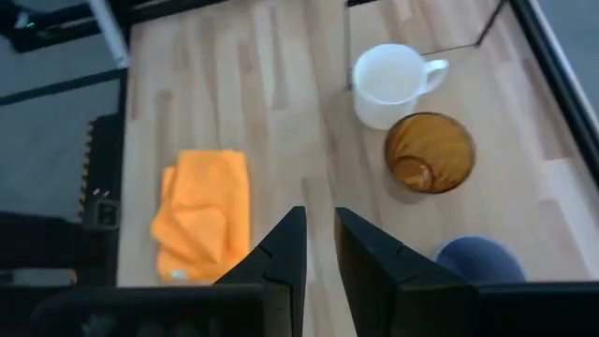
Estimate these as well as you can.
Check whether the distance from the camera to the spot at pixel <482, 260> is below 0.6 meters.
yes
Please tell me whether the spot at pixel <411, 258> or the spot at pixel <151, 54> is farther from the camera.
the spot at pixel <151, 54>
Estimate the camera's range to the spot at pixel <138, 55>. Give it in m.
0.631 meters
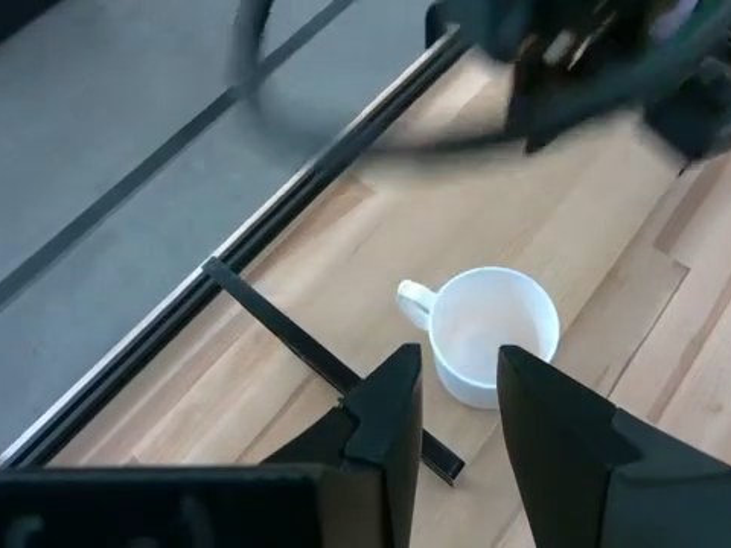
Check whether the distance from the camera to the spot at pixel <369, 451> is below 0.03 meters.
no
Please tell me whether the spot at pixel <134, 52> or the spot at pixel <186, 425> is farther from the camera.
the spot at pixel <134, 52>
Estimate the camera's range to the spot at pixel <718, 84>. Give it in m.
0.181 meters
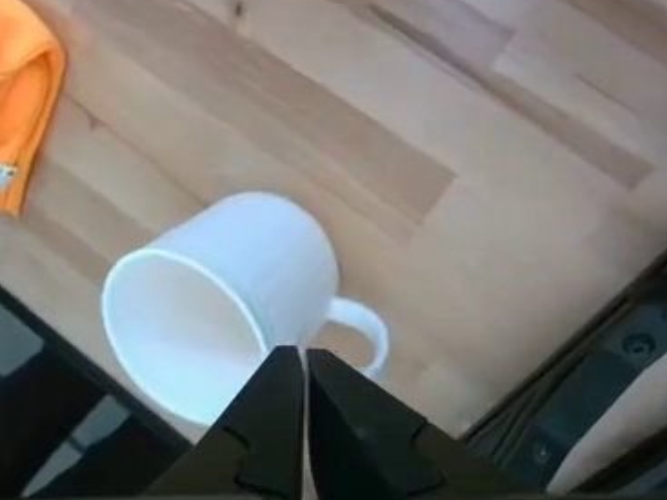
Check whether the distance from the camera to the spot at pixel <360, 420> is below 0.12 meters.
yes
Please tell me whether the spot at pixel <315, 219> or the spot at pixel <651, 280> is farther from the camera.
the spot at pixel <315, 219>
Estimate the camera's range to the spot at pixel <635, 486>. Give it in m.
0.264 meters
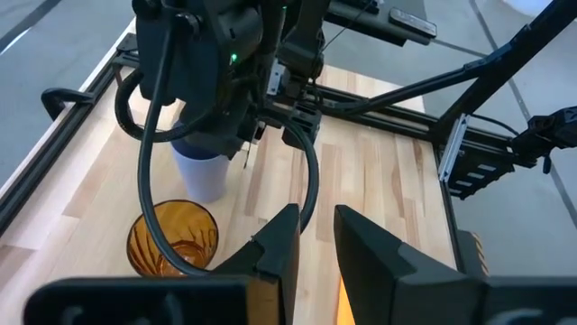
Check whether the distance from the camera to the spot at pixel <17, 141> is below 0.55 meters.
no
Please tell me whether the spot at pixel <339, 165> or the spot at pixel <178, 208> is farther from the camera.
the spot at pixel <339, 165>
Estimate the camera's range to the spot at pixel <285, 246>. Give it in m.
0.071 meters
